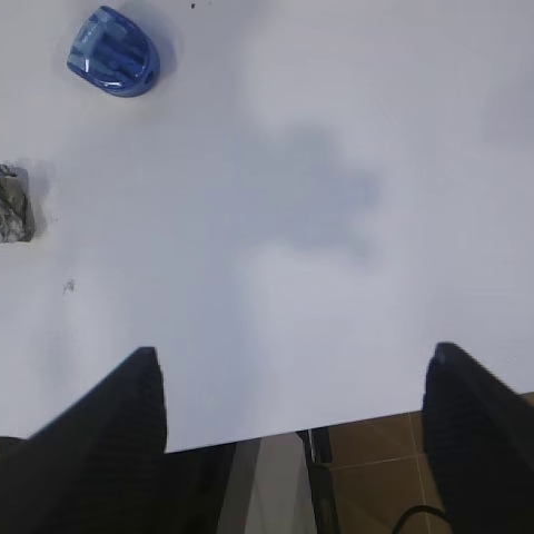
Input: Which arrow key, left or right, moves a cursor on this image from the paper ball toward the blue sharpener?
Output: right
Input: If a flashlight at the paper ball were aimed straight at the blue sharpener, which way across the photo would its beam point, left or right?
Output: right
